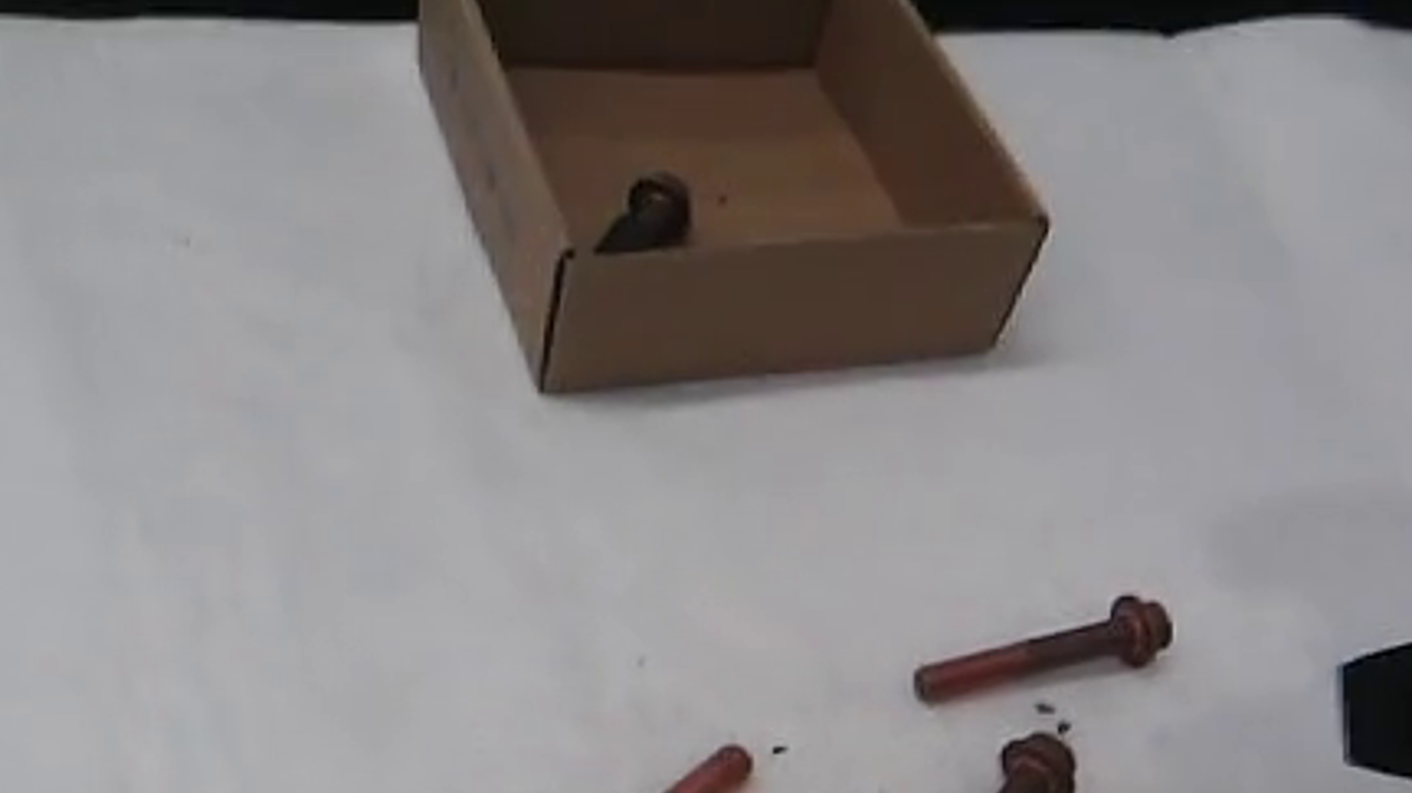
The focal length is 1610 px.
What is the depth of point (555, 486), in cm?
42.9
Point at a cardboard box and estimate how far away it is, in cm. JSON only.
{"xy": [820, 240], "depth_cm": 43.9}
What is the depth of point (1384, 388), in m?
0.539
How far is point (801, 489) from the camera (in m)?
0.450
